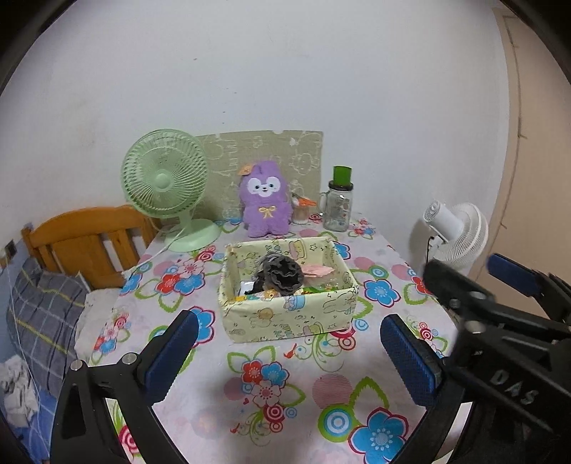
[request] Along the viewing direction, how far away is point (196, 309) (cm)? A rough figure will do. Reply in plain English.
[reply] Point (196, 309) lies at roughly 38 centimeters from the camera.
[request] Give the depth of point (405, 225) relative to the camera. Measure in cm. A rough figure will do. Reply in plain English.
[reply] In camera coordinates, point (405, 225) has a depth of 84 centimeters.
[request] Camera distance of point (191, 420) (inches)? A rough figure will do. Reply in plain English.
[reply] Looking through the camera, point (191, 420) is about 8 inches away.
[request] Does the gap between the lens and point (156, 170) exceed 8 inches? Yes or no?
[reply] Yes
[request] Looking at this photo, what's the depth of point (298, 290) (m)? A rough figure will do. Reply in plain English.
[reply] The z-distance from the camera to point (298, 290) is 0.35 meters.
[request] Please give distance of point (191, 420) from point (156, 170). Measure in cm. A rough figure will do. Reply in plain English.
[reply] The actual distance between point (191, 420) and point (156, 170) is close to 46 centimeters.
